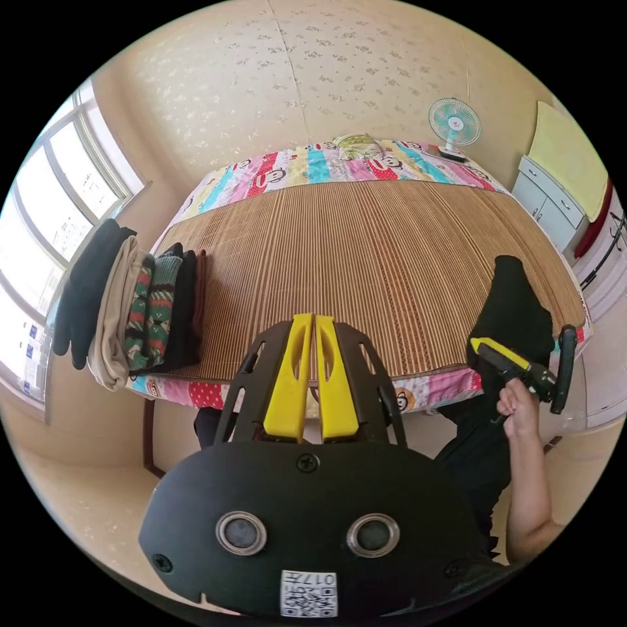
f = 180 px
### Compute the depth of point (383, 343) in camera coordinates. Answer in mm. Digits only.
454

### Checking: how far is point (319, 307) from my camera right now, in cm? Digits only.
52.3

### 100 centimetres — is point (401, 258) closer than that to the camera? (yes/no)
Yes.

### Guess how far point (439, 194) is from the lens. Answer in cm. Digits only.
70.0

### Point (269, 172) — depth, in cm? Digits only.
105.9

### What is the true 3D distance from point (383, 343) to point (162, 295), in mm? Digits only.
645

